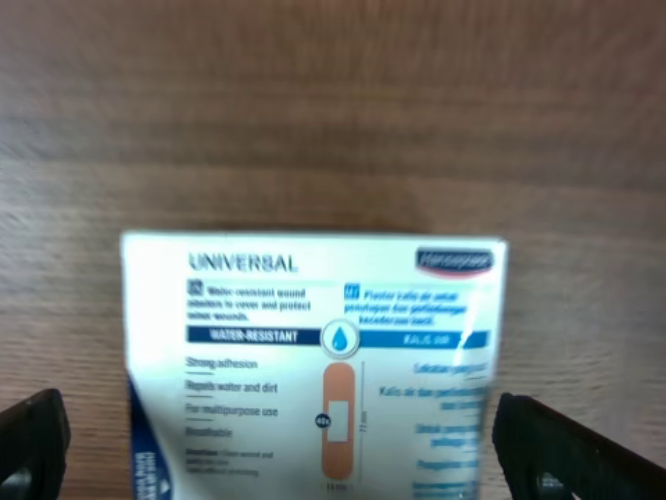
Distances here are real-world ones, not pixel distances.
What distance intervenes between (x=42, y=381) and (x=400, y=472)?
10.8cm

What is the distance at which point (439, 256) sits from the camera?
0.319 ft

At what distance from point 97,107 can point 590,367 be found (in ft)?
0.555

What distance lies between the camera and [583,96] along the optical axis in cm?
14.2

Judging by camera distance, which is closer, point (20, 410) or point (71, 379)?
point (20, 410)

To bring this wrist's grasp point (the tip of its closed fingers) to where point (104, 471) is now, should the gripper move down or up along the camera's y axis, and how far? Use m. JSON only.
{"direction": "down", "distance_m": 0.034}

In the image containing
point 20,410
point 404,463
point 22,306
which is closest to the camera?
point 20,410

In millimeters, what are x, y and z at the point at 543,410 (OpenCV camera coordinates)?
(38, 29, 85)

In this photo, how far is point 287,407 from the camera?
3.73 inches

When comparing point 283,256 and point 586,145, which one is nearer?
point 283,256

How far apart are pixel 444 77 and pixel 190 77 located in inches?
2.97

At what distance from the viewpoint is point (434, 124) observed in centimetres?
13.7

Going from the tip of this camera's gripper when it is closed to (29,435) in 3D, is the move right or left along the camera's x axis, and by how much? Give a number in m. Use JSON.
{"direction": "left", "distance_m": 0.046}

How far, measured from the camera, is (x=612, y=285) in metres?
0.145

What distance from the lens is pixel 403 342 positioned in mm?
97

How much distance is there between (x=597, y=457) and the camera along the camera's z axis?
0.070m

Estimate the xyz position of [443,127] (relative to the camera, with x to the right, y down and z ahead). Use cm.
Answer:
(3.3, -3.7, 13.8)

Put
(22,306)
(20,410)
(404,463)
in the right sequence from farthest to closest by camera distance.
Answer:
(22,306)
(404,463)
(20,410)

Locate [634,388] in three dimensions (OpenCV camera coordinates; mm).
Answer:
(93, 43, 147)

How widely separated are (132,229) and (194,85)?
0.047 m

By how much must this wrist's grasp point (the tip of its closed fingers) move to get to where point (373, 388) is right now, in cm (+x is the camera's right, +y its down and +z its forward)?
(1.7, -0.5, 0.2)

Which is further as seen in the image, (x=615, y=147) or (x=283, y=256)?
(x=615, y=147)

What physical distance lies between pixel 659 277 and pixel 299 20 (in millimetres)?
135

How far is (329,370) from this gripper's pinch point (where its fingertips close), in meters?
0.012

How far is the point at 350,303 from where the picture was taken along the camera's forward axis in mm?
96

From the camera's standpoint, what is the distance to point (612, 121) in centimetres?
14.3

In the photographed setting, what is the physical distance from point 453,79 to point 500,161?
0.093 feet
